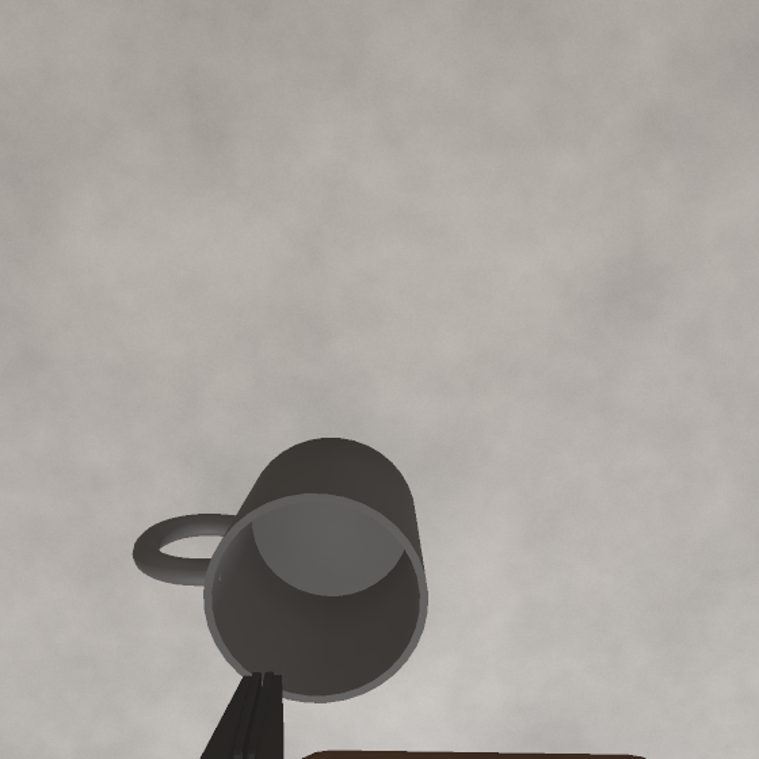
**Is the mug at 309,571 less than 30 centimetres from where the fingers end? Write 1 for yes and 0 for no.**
1

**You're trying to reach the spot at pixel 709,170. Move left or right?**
right

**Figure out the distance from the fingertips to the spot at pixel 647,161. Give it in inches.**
10.3 inches

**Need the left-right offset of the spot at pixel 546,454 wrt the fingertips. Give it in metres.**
right: 0.112 metres

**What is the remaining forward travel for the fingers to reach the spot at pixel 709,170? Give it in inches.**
5.9 inches

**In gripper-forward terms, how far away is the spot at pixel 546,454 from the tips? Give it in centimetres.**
15.0 centimetres

